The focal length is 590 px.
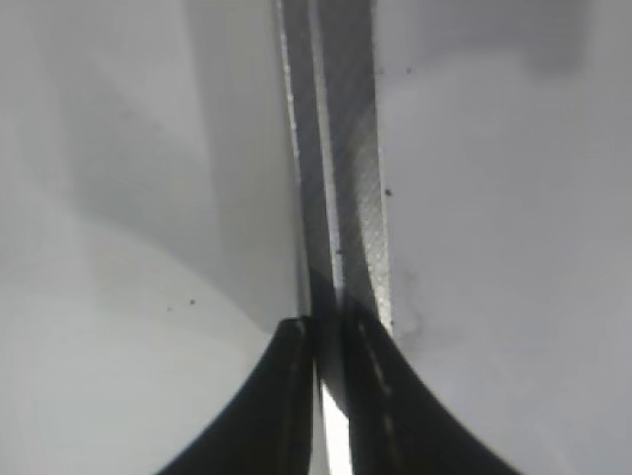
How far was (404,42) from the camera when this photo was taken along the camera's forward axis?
0.401 feet

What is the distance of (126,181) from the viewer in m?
0.130

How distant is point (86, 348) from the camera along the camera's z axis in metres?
0.144

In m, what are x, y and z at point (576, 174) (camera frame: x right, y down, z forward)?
(0.061, -0.015, 0.139)

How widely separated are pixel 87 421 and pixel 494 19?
0.445ft

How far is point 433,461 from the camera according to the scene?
0.237 feet

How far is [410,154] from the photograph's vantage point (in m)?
0.131

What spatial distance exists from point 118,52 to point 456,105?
7.3 cm

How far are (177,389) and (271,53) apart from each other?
0.086 meters

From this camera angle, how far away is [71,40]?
4.63 inches

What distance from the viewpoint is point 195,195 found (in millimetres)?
133

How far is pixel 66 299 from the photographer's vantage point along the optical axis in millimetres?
139

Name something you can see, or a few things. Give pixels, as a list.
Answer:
- grey frame rail [339,121]

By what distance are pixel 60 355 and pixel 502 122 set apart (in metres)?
0.117

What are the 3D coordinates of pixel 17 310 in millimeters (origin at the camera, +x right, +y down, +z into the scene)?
(-69, 17, 139)
